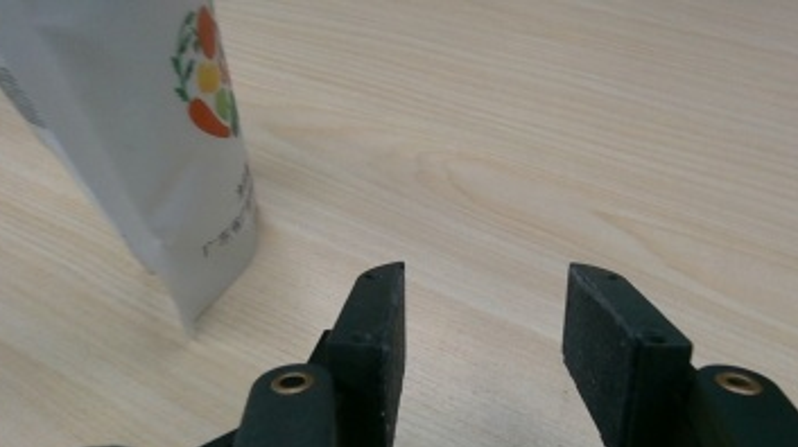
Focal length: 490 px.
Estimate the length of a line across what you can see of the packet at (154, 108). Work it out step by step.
True size ~ 5.0 cm
Endpoints: (73, 171), (222, 57)
Apparent size = sqrt((222 - 73)**2 + (171 - 57)**2) = 188 px
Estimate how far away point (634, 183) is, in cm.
21.4
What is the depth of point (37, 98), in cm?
10.2
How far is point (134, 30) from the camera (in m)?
0.106
